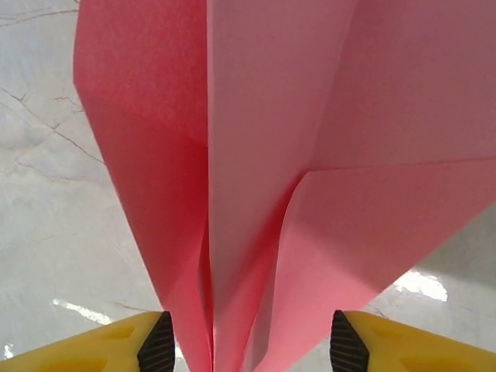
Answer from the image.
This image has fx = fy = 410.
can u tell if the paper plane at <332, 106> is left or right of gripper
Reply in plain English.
In the photo, the paper plane at <332, 106> is found to the right of the gripper.

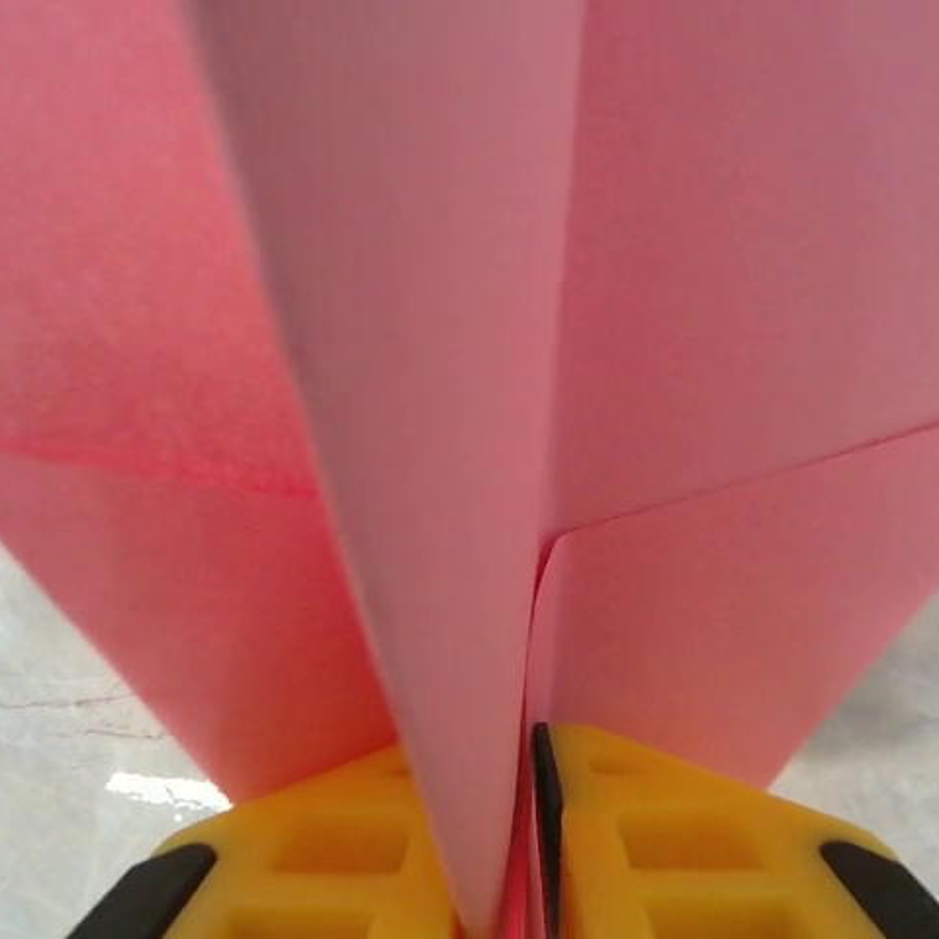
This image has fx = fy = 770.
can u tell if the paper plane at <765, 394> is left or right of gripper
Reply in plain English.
In the photo, the paper plane at <765, 394> is found to the right of the gripper.

